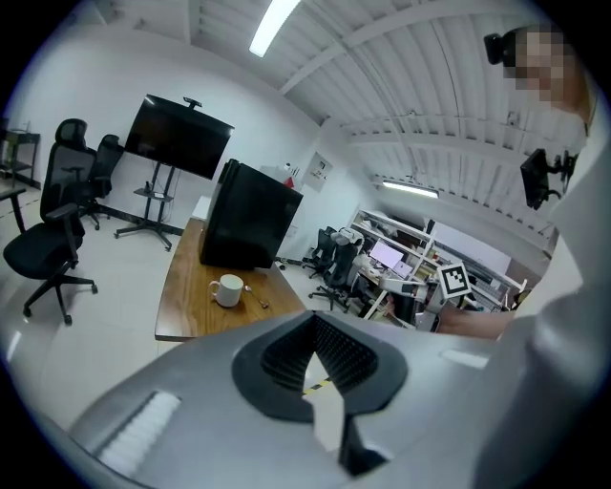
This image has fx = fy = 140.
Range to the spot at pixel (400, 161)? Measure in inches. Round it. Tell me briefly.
Seen from the camera, the spot at pixel (400, 161) lies at a depth of 96 in.
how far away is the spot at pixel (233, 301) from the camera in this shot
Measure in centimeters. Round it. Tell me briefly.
The distance between the lens and the spot at pixel (233, 301) is 45 cm.
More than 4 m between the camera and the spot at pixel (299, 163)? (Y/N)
N.
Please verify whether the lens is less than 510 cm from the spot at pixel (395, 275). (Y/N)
Y.
